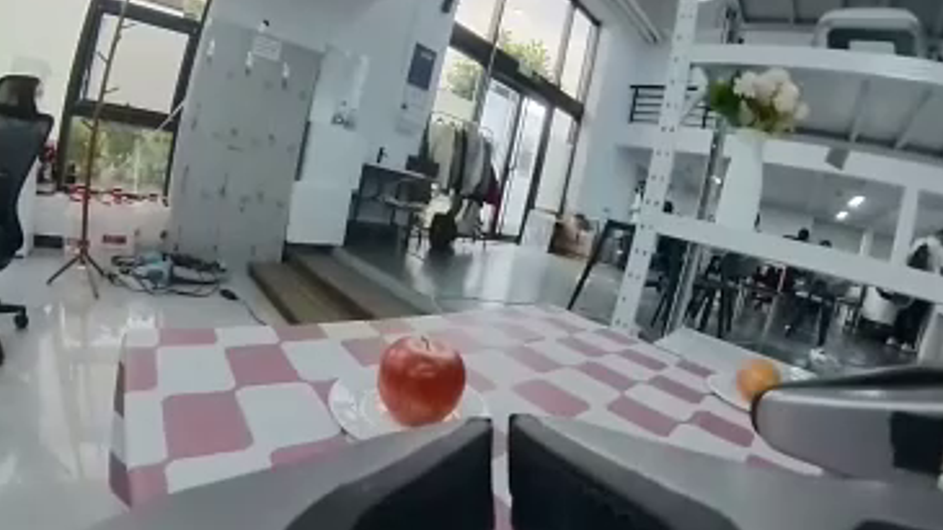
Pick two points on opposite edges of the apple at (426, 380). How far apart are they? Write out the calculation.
Actual size ≈ 7.7 cm
Opposite edges: (378, 380), (466, 380)
Apparent size = 466 − 378 = 88 px
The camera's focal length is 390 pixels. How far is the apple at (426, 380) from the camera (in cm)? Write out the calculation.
Depth = focal length × actual size ÷ apparent size = 390 × 7.7 ÷ 88 = 34.1 cm
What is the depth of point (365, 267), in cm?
276.4
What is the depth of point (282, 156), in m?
2.705
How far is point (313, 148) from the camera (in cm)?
289.7
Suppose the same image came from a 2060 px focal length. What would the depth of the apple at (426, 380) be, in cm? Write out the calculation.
Depth = focal length × actual size ÷ apparent size = 2060 × 7.7 ÷ 88 = 180.2 cm
